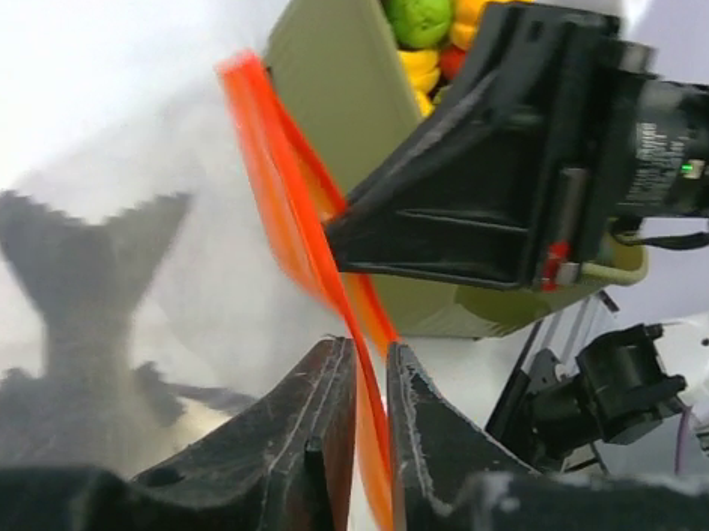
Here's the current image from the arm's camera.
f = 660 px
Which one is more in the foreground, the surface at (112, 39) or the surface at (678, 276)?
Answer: the surface at (112, 39)
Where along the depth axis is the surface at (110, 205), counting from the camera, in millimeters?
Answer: 458 millimetres
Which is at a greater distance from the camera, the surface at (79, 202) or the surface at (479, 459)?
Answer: the surface at (79, 202)
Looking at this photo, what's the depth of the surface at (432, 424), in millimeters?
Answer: 93 millimetres
